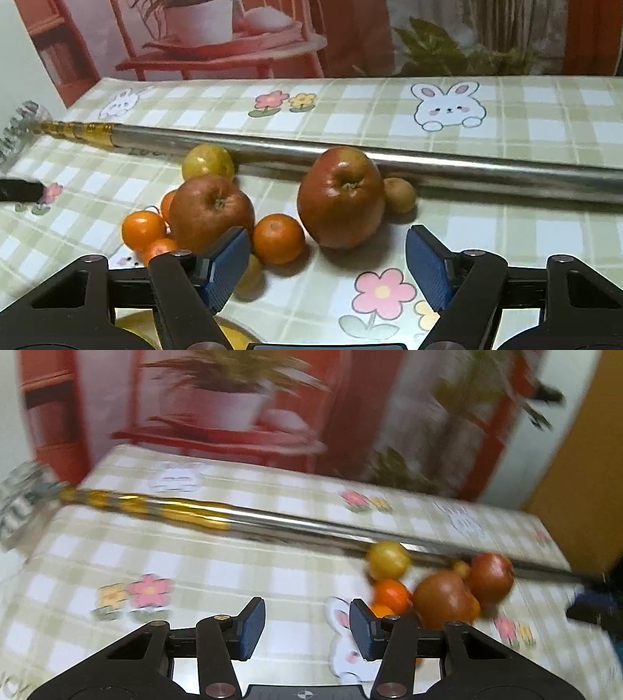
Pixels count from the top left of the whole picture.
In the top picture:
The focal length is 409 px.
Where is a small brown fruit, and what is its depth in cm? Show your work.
Pixel: (400, 193)
Edge pixels: (399, 177), (402, 215)
Span in pixels = √((402 - 399)² + (215 - 177)²) = 38 px
True span ≈ 2.9 cm
Depth = focal length · true span / span in pixels = 409 · 2.9 / 38 = 31.2 cm
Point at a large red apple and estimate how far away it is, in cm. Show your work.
Pixel: (340, 204)
Edge pixels: (308, 233), (375, 166)
Span in pixels = √((375 - 308)² + (233 - 166)²) = 95 px
True span ≈ 6.6 cm
Depth = focal length · true span / span in pixels = 409 · 6.6 / 95 = 28.4 cm
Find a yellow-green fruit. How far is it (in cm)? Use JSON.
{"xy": [208, 162], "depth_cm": 35.1}
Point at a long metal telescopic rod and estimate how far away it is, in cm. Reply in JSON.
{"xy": [454, 163], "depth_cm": 30.8}
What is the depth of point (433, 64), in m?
0.68
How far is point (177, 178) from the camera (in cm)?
41.0
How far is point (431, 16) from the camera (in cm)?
62.1
